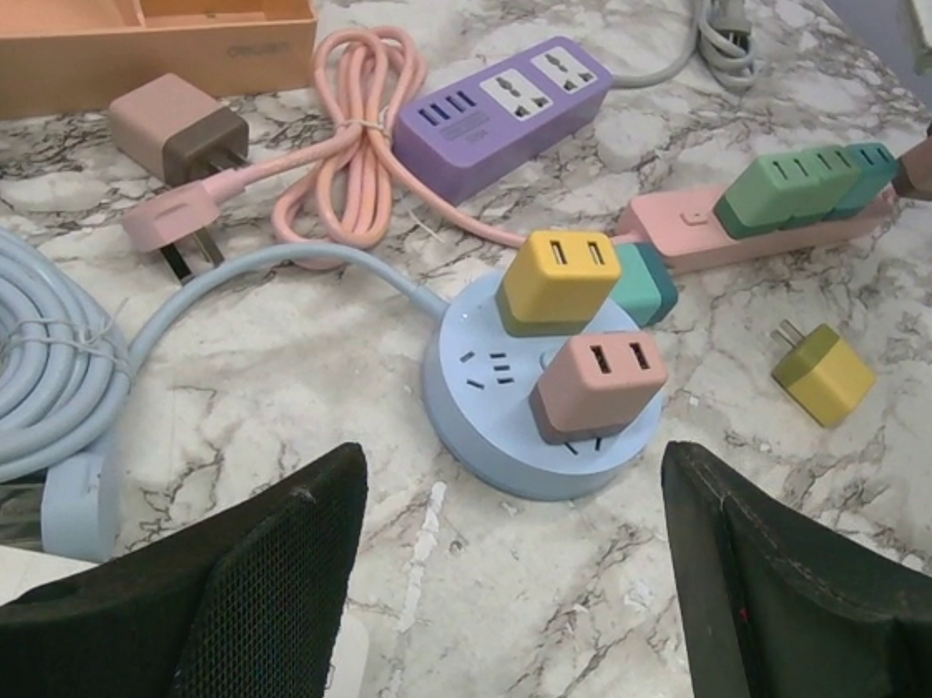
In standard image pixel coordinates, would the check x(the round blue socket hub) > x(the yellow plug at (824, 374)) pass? no
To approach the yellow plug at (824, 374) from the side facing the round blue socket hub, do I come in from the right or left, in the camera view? left
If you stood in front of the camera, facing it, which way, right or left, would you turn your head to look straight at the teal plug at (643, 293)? left
